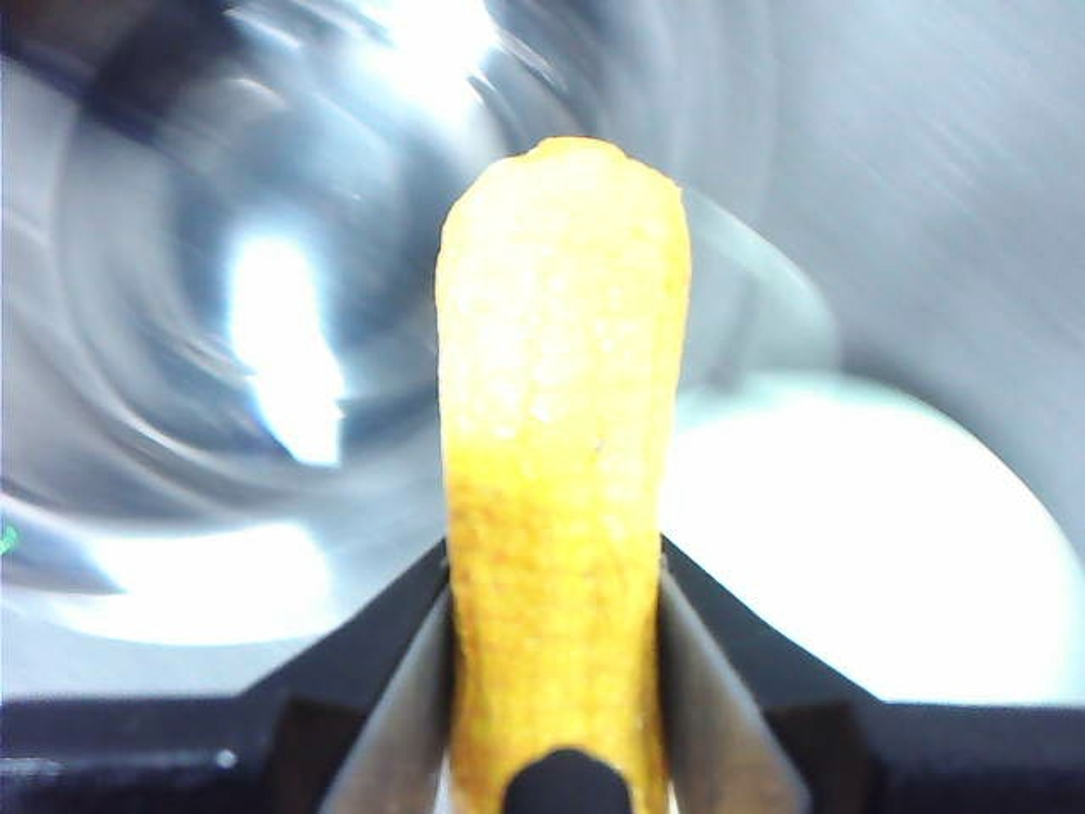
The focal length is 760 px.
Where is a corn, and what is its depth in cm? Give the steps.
Position in the image: (563, 267)
Endpoints: (563, 138), (563, 747)
Size in the image = 747 - 138 = 609 px
True size: about 8.3 cm
Distance from the camera = focal length * true size / size in the image = 760 * 8.3 / 609 = 10.4 cm
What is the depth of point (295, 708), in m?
0.070
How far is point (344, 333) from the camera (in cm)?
28.1
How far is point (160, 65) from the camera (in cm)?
24.1
